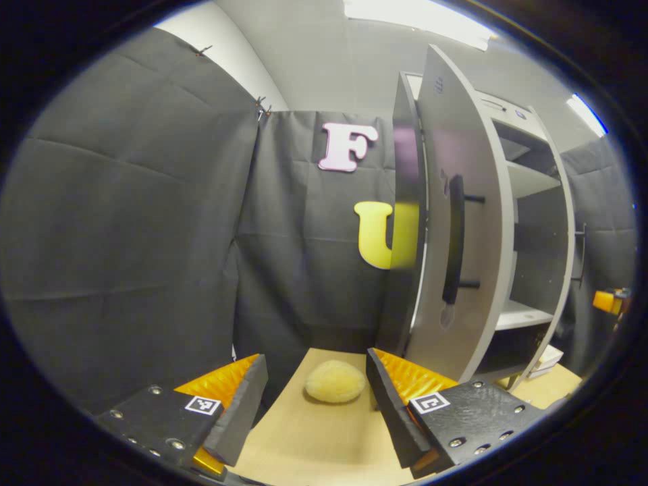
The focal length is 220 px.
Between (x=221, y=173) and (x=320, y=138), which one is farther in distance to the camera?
(x=320, y=138)

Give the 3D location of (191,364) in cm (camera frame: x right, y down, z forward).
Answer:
(-50.3, 52.8, 58.6)

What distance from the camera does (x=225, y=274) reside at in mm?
833

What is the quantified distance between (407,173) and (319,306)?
2.292ft

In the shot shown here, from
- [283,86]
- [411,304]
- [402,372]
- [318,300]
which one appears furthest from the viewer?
[283,86]

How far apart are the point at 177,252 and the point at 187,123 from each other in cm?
55.6

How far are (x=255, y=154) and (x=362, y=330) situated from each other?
3.666 ft

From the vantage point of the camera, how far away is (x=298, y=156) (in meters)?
1.005

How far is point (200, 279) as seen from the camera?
0.703 metres

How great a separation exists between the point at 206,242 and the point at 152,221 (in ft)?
0.860

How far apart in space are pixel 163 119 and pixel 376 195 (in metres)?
0.953

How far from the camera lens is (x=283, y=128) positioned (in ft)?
3.414

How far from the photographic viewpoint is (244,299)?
2.954 feet

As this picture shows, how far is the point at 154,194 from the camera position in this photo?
0.506 m

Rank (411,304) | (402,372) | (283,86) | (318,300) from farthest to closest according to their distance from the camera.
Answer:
(283,86), (318,300), (411,304), (402,372)

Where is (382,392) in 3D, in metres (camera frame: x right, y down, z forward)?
(0.033, 0.093, 0.088)

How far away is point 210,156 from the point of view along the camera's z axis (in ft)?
2.408

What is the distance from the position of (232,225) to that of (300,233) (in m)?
0.307

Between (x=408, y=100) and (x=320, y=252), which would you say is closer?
(x=408, y=100)

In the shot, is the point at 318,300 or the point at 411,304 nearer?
the point at 411,304

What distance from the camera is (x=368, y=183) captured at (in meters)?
0.969

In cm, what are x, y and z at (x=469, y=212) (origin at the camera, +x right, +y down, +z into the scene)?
(18.8, -4.6, 23.0)

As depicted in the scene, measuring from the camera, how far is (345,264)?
905 millimetres
